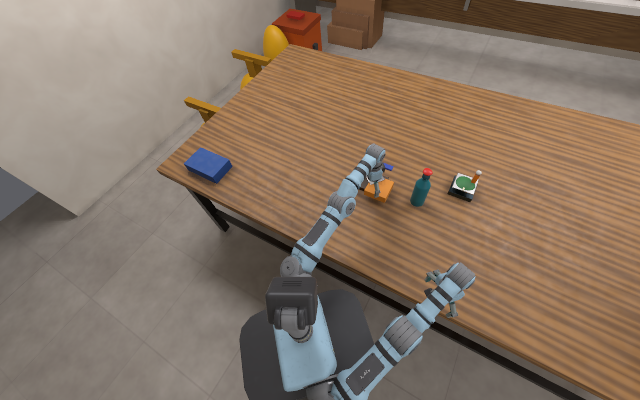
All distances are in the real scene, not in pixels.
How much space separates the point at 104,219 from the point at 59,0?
1.627 meters

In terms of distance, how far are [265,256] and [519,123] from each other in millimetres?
1865

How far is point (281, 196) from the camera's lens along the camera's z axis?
1.469 metres

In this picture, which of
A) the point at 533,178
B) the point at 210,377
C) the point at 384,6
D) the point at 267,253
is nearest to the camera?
the point at 533,178

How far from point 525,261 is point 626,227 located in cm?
49.2

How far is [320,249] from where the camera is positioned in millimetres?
1006

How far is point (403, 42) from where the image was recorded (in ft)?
11.912

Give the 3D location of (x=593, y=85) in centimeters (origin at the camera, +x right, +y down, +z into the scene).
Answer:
(280.7, -117.5, 290.2)

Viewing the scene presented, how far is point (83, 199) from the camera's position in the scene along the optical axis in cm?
250.5

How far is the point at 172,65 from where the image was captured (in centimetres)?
275.2

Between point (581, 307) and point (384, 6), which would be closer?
point (581, 307)

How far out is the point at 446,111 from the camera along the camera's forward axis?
1.713 metres

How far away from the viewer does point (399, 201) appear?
54.86 inches

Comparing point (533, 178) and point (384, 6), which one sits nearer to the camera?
point (533, 178)

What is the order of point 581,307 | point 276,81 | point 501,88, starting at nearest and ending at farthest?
point 581,307 → point 276,81 → point 501,88

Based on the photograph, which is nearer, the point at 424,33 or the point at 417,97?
the point at 417,97

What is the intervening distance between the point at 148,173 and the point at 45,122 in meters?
0.817

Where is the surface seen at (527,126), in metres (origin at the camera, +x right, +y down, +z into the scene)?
(1.169, -0.414, 1.593)

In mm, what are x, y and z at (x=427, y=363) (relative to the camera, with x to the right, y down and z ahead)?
(646, 983, 1700)

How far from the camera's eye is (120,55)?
7.655 ft

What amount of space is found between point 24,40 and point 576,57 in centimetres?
500.6

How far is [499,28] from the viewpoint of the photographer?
116.86 inches

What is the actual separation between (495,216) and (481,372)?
3.293 feet
